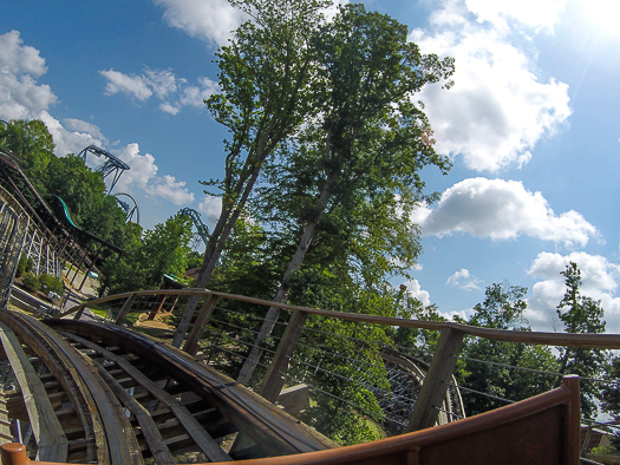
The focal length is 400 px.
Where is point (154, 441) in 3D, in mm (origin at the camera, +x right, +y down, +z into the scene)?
(-1193, 1600, 3044)

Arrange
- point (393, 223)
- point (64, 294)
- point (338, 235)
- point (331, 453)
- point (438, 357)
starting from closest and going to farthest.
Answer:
point (331, 453) < point (438, 357) < point (338, 235) < point (393, 223) < point (64, 294)

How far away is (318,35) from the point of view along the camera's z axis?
563 inches

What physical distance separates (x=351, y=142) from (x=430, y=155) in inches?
122

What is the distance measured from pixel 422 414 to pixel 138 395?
3.14 meters

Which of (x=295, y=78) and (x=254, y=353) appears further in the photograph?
(x=295, y=78)

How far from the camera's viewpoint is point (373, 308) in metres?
15.8

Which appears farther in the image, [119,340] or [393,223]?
[393,223]

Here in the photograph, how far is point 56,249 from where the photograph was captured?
38.1 m

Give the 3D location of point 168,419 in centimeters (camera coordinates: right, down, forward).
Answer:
(-143, 188, 401)

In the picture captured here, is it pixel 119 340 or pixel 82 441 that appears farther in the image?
pixel 119 340

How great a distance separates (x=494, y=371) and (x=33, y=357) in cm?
2922

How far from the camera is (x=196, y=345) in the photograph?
586 cm

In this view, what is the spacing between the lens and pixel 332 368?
36.3 feet

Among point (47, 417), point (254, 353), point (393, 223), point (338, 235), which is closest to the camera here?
point (47, 417)

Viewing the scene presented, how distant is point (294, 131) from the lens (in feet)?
57.0

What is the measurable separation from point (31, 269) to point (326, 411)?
1131 inches

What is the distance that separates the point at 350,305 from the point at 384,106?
723 centimetres

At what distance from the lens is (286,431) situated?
3030mm

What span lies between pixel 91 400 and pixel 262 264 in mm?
10734

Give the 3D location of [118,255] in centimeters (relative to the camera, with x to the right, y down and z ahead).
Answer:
(-1856, 222, 3852)

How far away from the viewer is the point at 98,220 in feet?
202

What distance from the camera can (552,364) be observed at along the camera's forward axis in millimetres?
33107
